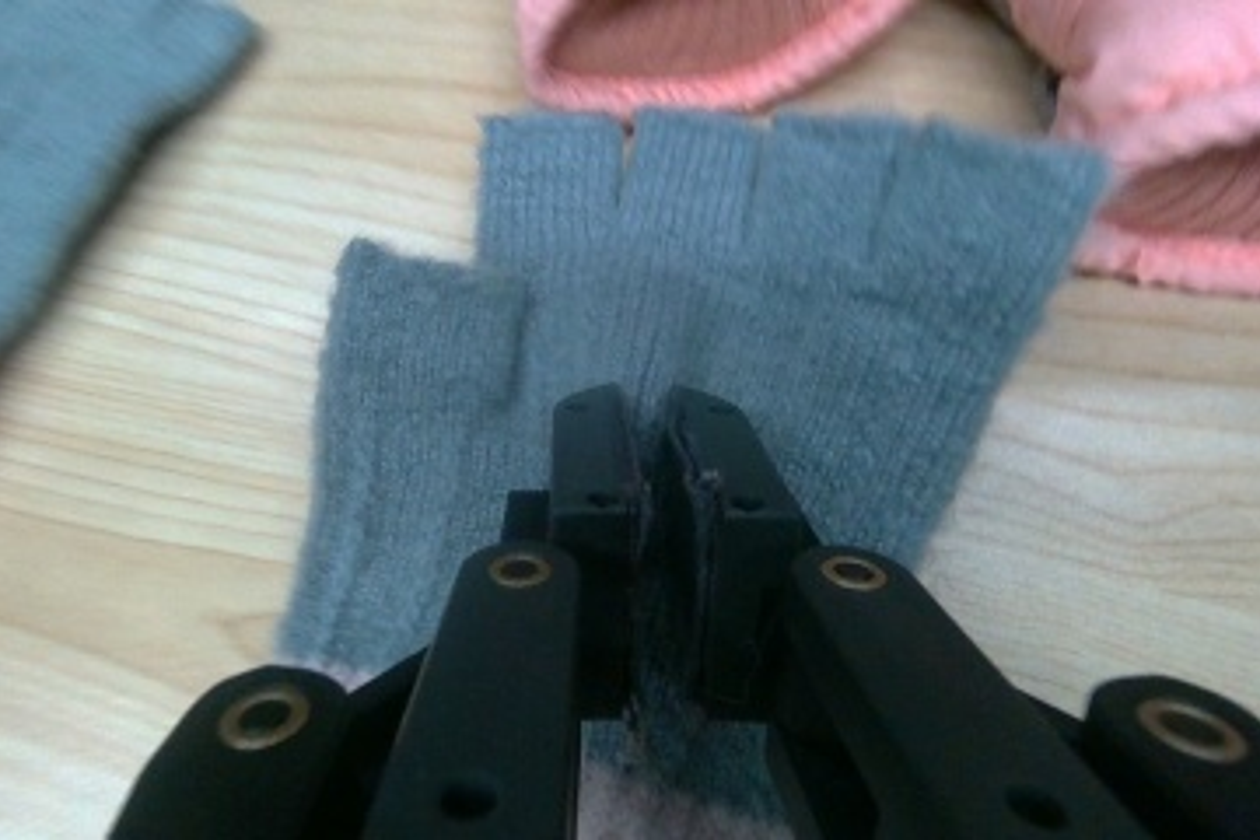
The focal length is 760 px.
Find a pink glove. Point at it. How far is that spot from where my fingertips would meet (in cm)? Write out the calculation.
Where the fingertips would meet: pixel (626, 463), depth ≈ 11.2 cm
Pink glove: pixel (614, 54), depth ≈ 15.0 cm
Forward = object depth - fingertip depth = 15.0 - 11.2 = 3.8 cm
Right of the fingertips ≈ 0.1 cm
Down from the fingertips ≈ -7.9 cm
Distance = sqrt(forward^2 + right^2 + down^2) = sqrt(3.8^2 + 0.1^2 + (-7.9)^2) = 8.8 cm
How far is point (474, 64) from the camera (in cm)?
18.1
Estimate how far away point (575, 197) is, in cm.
11.0
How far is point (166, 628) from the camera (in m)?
0.135
